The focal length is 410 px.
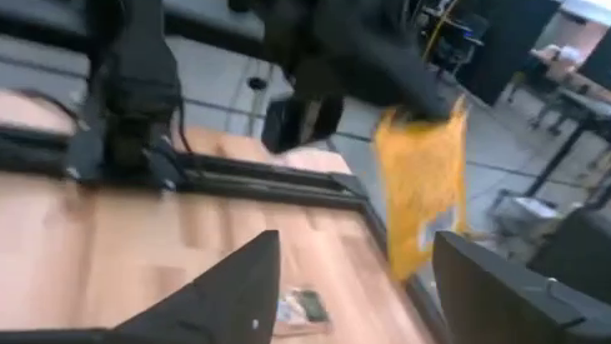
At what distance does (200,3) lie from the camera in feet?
2.556

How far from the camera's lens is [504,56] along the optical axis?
4885mm

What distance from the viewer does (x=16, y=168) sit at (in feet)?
1.541

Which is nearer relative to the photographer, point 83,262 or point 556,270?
point 83,262

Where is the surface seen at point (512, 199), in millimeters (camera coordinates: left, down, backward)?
(-1580, 209, -3002)

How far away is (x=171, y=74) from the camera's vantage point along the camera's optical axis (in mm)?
463

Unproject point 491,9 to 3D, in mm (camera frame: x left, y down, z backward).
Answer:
(-2241, -1951, -4780)

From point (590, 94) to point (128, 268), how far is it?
3385 mm

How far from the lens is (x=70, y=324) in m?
0.351

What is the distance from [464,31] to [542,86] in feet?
3.705

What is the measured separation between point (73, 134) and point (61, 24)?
11.00 inches

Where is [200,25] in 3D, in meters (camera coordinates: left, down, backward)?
(0.196, -0.275, -0.775)

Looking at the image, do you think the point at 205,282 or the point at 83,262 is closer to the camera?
the point at 205,282

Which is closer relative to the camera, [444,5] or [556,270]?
[556,270]

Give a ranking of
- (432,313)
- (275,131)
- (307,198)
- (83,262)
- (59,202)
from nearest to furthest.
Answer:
(275,131) → (83,262) → (59,202) → (432,313) → (307,198)

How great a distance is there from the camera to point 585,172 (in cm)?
391.9

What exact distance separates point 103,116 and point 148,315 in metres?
0.477

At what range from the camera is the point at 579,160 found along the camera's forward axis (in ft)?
12.948

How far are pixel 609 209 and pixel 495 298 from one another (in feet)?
9.673

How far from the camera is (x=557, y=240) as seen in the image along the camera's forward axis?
208.2 cm

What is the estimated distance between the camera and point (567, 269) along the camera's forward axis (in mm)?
2024

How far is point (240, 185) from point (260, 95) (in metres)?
0.767

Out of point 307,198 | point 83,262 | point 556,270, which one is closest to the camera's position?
point 83,262
